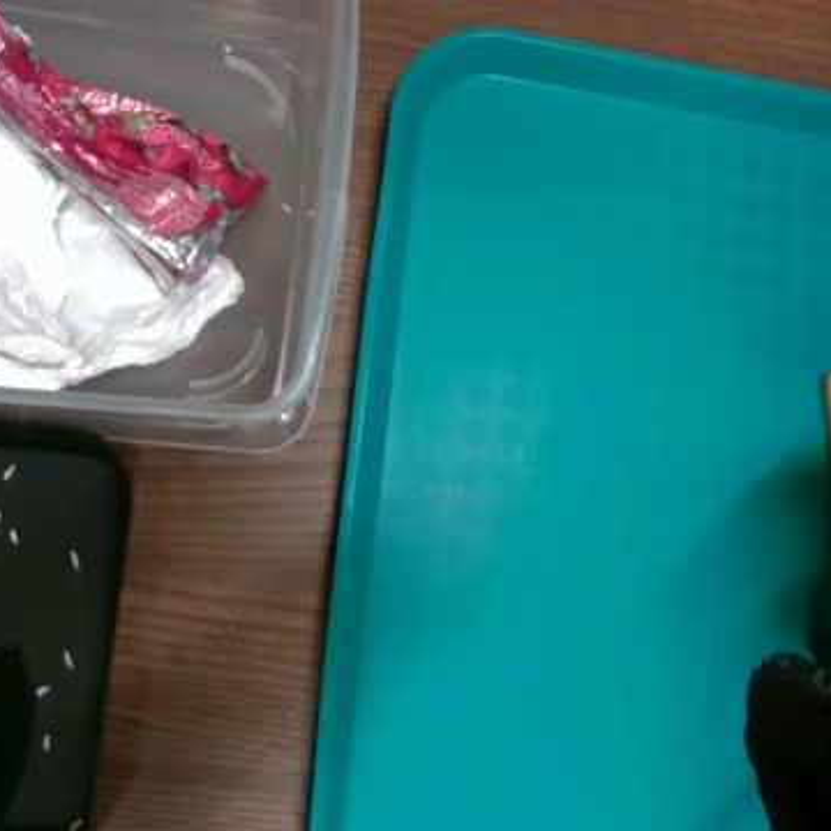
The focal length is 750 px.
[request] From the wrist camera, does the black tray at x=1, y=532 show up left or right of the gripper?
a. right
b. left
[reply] b
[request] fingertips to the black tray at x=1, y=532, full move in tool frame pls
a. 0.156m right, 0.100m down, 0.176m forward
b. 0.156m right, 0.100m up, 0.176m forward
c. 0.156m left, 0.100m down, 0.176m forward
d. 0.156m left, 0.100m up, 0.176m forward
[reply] c
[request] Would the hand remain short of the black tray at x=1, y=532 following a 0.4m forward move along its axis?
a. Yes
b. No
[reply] b
